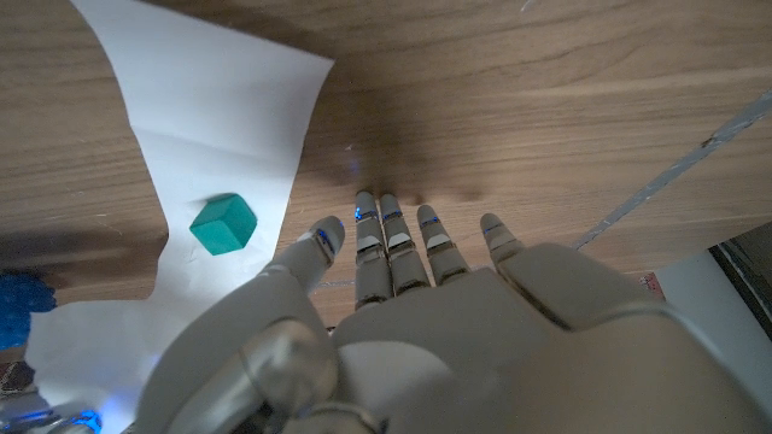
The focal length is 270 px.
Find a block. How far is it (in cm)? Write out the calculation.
Position in the image: (223, 226)
Edge pixels: (205, 204), (246, 245)
Span in the image = √((246 - 205)² + (245 - 204)²) = 58 px
True span ≈ 3.5 cm
Depth = focal length × true span / span in the image = 270 × 3.5 / 58 = 16.3 cm
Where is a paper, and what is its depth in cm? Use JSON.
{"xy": [217, 115], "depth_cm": 12.7}
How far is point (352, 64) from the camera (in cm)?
11.6
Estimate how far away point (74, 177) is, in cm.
14.8
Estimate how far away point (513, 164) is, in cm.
18.2
